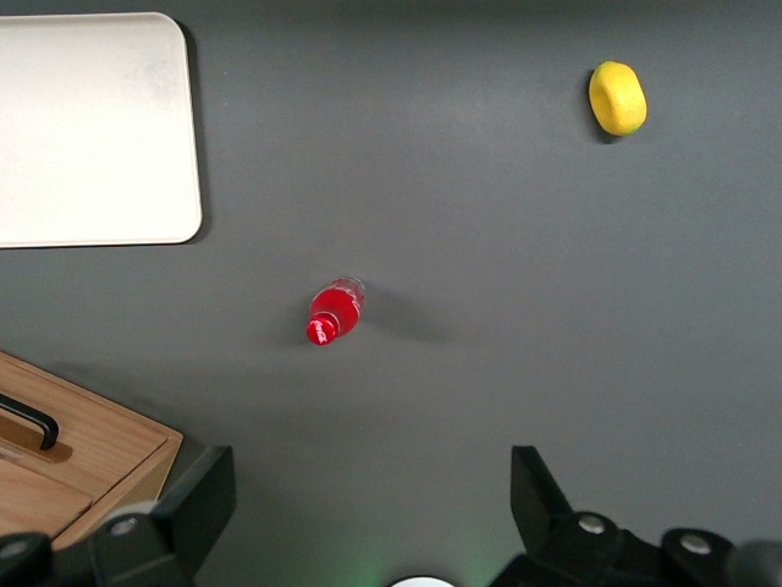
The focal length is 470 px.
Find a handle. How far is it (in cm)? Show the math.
Pixel: (17, 409)
Endpoints: (13, 399), (54, 442)
Span in the image = √((54 - 13)² + (442 - 399)²) = 59 px
Physical span ≈ 6.9 cm
Depth = focal length · physical span / span in the image = 470 · 6.9 / 59 = 55.0 cm
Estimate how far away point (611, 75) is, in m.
0.538
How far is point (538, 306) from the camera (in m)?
0.622
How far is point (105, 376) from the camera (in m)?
0.637
